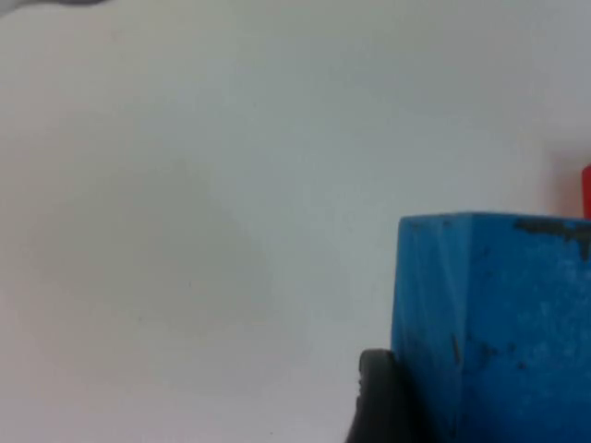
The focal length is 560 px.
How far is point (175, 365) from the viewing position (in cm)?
30.4

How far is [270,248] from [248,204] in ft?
0.09

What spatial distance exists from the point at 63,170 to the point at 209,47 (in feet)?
0.35

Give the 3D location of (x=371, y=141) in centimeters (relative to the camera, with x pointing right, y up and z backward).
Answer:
(4.1, 5.1, -32.2)

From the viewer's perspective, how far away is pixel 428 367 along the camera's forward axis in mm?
93

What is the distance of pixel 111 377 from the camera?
30.3 cm

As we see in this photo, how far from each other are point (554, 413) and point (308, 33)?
0.29m

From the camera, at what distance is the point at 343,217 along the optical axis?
317 millimetres

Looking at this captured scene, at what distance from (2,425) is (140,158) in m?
0.16

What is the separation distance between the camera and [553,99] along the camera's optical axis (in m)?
0.33

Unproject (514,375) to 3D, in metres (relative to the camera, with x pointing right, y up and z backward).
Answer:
(0.029, -0.019, -0.076)

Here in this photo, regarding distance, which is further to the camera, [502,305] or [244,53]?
[244,53]

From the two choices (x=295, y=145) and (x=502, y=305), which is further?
(x=295, y=145)

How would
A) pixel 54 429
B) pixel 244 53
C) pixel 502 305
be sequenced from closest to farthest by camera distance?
pixel 502 305 → pixel 54 429 → pixel 244 53

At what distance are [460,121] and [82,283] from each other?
9.01 inches

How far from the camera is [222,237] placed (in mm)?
314

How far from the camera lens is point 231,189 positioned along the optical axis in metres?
0.32

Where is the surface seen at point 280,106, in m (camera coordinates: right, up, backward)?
(-0.011, 0.072, -0.324)

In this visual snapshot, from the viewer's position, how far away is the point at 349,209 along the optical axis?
317 millimetres

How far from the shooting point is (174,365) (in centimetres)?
30.4

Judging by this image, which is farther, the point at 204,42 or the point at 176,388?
the point at 204,42

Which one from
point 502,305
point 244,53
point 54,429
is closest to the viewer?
point 502,305

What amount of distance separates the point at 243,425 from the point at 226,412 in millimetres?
11
